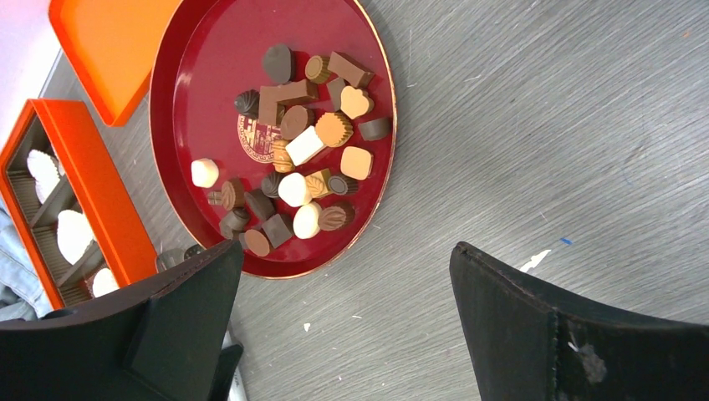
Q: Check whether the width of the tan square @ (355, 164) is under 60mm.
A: yes
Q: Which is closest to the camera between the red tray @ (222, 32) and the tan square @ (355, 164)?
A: the tan square
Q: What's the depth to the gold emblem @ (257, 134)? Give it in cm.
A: around 37.0cm
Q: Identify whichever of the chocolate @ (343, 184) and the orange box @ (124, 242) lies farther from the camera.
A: the orange box
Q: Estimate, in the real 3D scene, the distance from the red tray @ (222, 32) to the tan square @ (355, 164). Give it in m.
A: around 0.209m
